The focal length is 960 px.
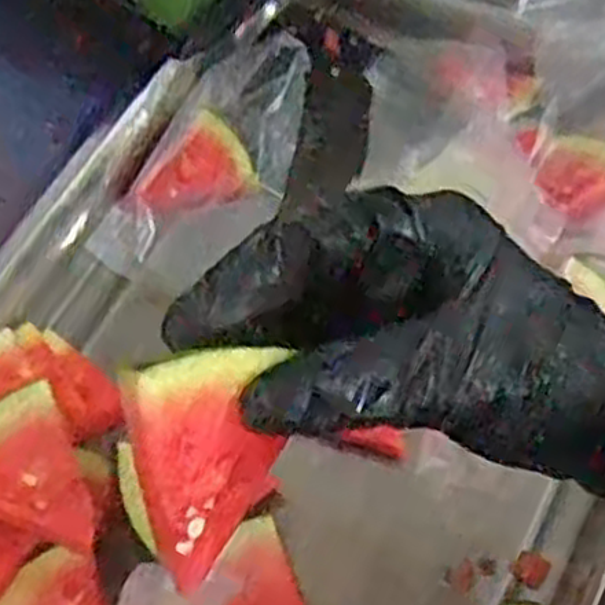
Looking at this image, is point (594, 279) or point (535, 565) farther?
point (594, 279)

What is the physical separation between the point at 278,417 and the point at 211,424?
1.9cm

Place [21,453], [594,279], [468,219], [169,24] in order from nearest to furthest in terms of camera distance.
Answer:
[468,219]
[21,453]
[594,279]
[169,24]

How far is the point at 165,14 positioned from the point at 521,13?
22.7 cm

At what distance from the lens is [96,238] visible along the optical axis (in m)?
0.62

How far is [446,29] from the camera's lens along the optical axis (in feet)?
2.15

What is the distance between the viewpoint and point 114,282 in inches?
24.07

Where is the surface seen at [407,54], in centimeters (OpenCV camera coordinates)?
(7.0, -16.0, 65.8)

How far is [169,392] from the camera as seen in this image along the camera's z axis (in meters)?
0.24

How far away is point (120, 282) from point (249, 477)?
0.36 meters

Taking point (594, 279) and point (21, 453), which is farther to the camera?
point (594, 279)

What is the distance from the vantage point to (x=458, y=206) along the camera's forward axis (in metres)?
0.28

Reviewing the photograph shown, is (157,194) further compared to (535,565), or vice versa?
(157,194)

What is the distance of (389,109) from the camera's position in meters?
0.65

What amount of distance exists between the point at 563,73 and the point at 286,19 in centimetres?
18.5

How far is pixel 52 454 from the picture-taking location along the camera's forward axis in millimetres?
486

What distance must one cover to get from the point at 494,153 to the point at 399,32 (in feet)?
0.40

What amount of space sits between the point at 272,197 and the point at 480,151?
134mm

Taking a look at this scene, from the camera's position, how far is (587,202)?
1.884ft

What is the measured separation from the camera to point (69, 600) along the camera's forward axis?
1.577 ft

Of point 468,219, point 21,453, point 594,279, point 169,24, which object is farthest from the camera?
point 169,24

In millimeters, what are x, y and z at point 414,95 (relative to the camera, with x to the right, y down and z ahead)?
(74, -132, 647)

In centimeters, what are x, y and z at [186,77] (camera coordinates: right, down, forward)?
(-7.2, -13.8, 63.7)
